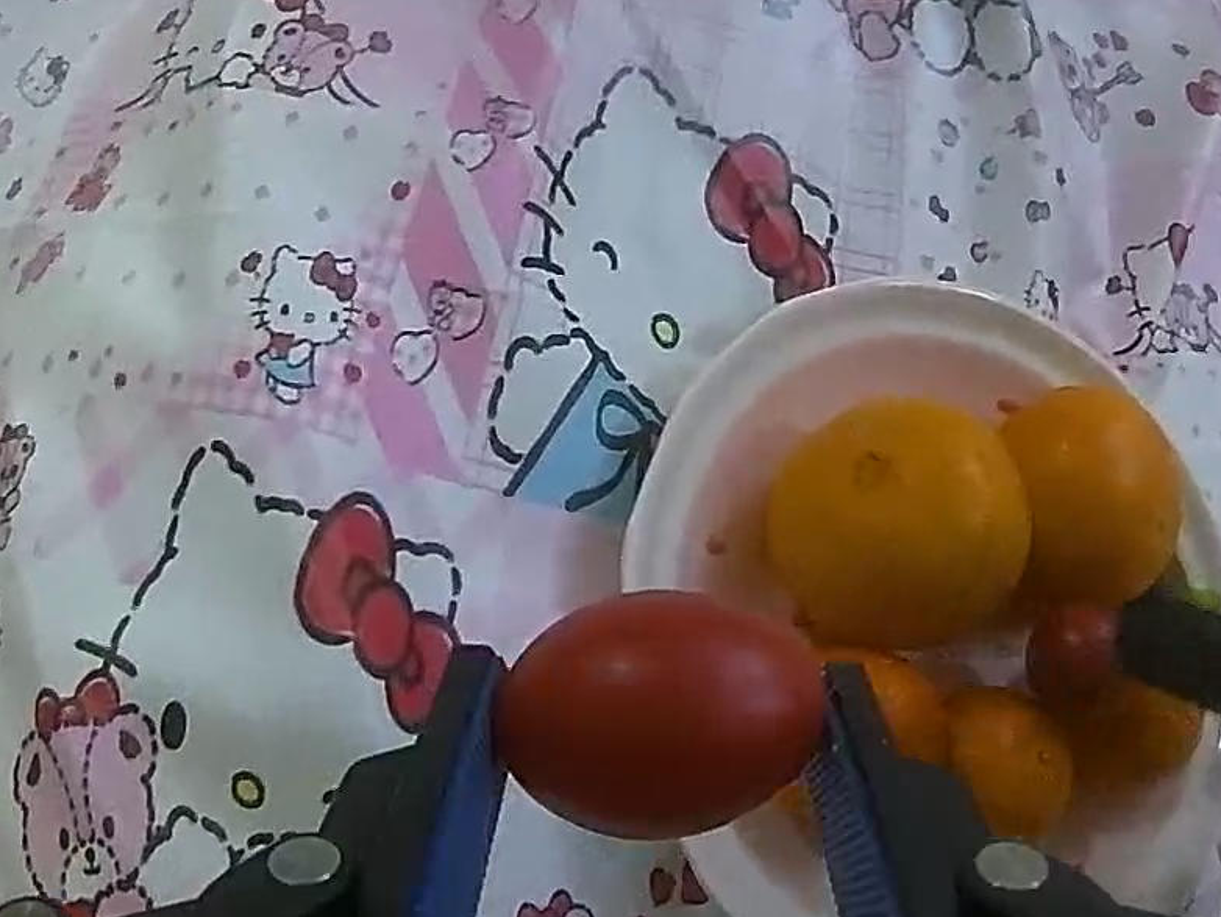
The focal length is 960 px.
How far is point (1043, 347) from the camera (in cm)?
27.2
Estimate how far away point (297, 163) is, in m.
0.212
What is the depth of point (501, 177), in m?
0.232
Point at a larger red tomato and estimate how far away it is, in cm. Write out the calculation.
Position in the image: (651, 716)
Edges: (497, 702), (822, 727)
Size in pixels = sqrt((822 - 497)**2 + (727 - 702)**2) = 326 px
Physical size ~ 3.8 cm
Depth = focal length * physical size / size in pixels = 960 * 3.8 / 326 = 11.2 cm
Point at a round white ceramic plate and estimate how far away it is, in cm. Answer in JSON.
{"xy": [851, 342], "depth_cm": 25.3}
